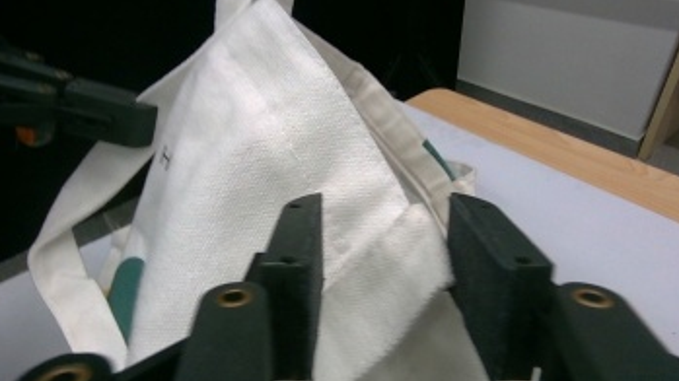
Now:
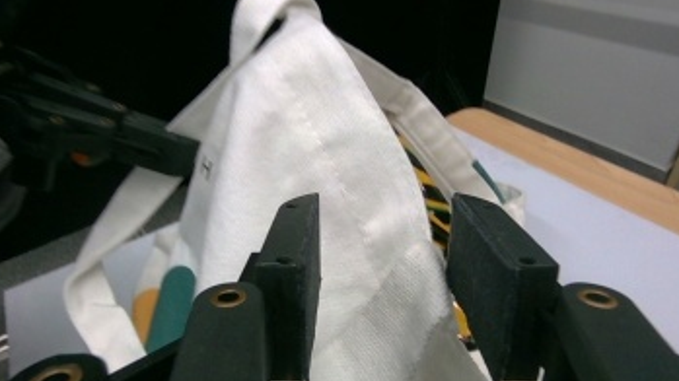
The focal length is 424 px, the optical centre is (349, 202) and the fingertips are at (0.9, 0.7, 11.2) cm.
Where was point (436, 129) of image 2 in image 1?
[387, 109]
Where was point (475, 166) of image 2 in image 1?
[425, 145]
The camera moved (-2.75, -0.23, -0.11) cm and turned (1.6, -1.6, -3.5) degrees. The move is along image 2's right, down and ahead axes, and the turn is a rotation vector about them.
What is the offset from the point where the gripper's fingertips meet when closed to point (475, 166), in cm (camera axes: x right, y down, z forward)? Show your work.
In image 1: (425, 145)
Lens distortion: small
Without the rotation = (425, 145) rotated by (-1.6, 1.6, 3.5) degrees = (440, 162)
Disparity in x = 440 - 475 = -35 px
Pixels from centre = 440 - 349 = 91 px
Depth = (focal length * move right - pixels from centre * move ahead) / disparity = (424 * (-2.75) - 91 * (-0.11)) / (-35) = (-1166 - (-10.01)) / (-35) = -1155.99 / (-35) = 33.0 cm
Right of the camera = (x - centre x) * depth / focal length = (475 - 349) * 33.0 / 424 = 9.8 cm
Down from the camera = (y - centre y) * depth / focal length = (166 - 202) * 33.0 / 424 = -2.8 cm
Offset = (right, down, depth) - fingertips = (9.8, -2.8, 33.0) - (0.9, 0.7, 11.2) = (8.9, -3.5, 21.8) cm
If I closed now, would that point be between the fingertips? no
